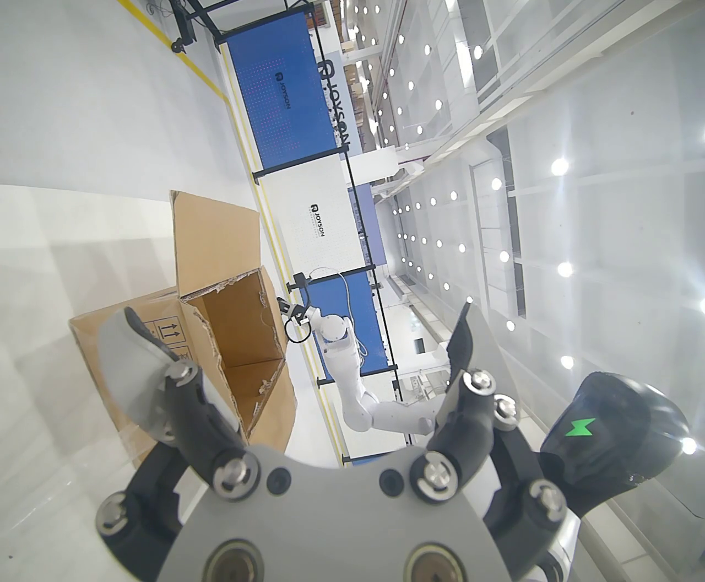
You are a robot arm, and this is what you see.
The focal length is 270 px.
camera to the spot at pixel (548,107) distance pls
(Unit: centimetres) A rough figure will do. About 364 cm.
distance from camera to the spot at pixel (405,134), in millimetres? About 7016 mm.
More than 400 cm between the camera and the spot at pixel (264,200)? No.
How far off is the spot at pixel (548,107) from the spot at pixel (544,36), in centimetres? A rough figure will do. About 93 cm.
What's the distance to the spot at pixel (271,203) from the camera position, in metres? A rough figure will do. About 3.18 m.
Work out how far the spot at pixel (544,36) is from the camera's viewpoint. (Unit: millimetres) About 3094 mm.
